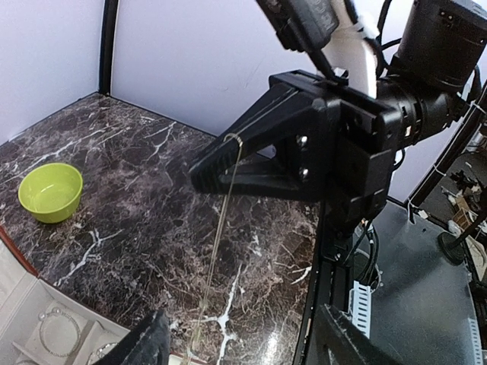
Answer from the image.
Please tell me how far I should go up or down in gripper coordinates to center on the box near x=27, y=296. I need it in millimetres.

The TCP, moving up or down in the tool frame to center on the box near x=27, y=296, needs to go 116 millimetres down.

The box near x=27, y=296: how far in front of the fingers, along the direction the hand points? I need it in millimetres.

About 76 millimetres, forward only.

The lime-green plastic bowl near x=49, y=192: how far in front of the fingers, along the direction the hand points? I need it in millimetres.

About 270 millimetres, forward only.

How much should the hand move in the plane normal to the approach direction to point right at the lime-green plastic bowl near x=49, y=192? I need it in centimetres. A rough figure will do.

Move the gripper 33 centimetres left and 8 centimetres down.

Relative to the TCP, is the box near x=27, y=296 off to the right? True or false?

False

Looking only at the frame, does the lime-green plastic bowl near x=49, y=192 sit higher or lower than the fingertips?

In the frame, the lime-green plastic bowl near x=49, y=192 appears higher than the fingertips.

